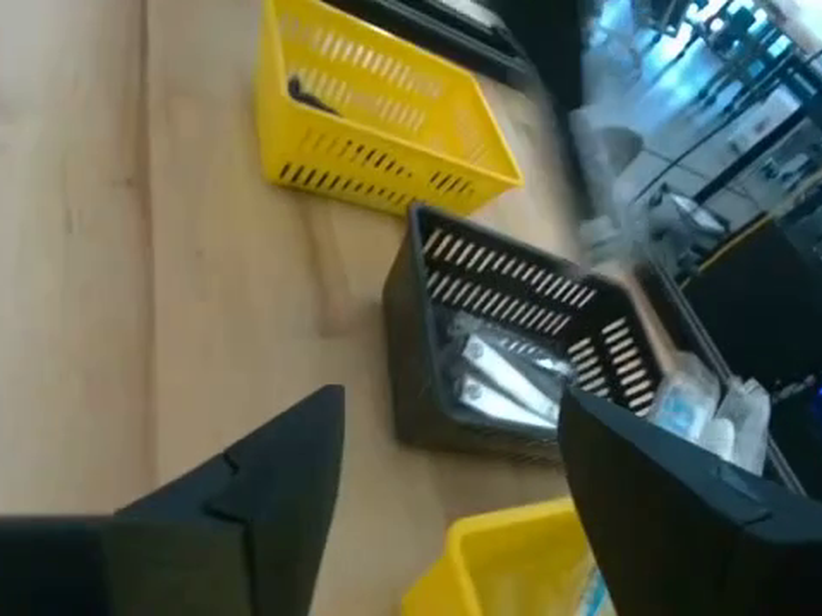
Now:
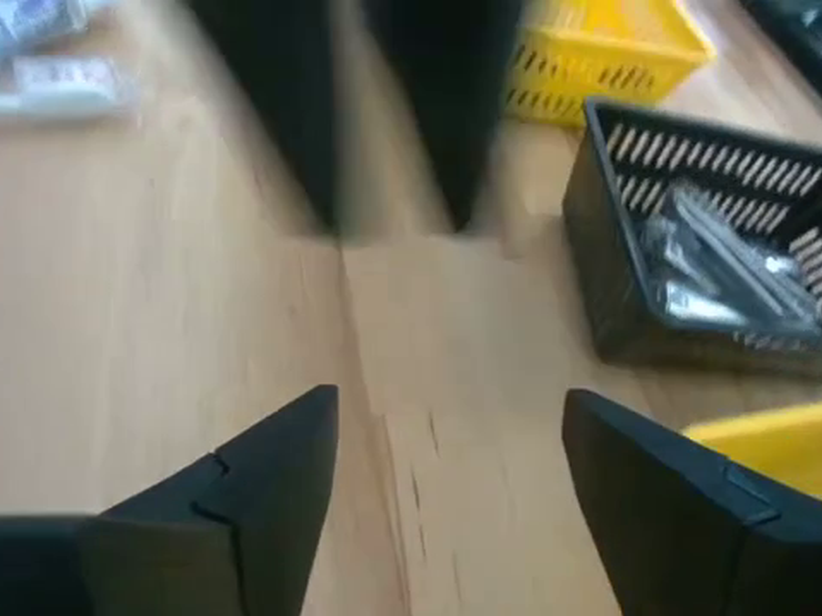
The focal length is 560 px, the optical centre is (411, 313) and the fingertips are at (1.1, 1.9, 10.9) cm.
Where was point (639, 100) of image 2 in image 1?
[458, 208]
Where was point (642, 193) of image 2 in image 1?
[453, 290]
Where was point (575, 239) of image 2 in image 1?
[390, 325]
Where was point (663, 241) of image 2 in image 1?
[466, 337]
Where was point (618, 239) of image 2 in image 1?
[423, 335]
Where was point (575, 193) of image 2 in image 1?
[394, 283]
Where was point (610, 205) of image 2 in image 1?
[419, 302]
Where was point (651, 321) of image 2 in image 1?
[442, 414]
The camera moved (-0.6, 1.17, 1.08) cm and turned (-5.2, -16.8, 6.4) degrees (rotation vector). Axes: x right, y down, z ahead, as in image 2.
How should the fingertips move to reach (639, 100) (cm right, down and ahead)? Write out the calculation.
Same point in image 1: (458, 208)
Lens distortion: small, but the shift is too small to rely on once the turn is undone
Depth ≈ 30.0 cm
Right of the camera = (x − centre x) × depth ÷ focal length = (639 − 411) × 30.0 ÷ 560 = 12.2 cm
Down from the camera = (y − centre y) × depth ÷ focal length = (100 − 313) × 30.0 ÷ 560 = -11.4 cm
From the fingertips = (right, down, depth) − fingertips = (12.2, -11.4, 30.0) − (1.1, 1.9, 10.9) = (11.1, -13.3, 19.1) cm
Is that point where the fingertips would close? no
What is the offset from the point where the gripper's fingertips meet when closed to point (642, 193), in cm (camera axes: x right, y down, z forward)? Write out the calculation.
Same point in image 1: (453, 290)
Lens distortion: small, but the shift is too small to rely on once the turn is undone
Depth ≈ 26.8 cm
Right of the camera ≈ 11.2 cm
Down from the camera ≈ -5.8 cm
From the fingertips = (right, down, depth) − fingertips = (11.2, -5.8, 26.8) − (1.1, 1.9, 10.9) = (10.1, -7.7, 15.9) cm
Is that point where the fingertips would close? no
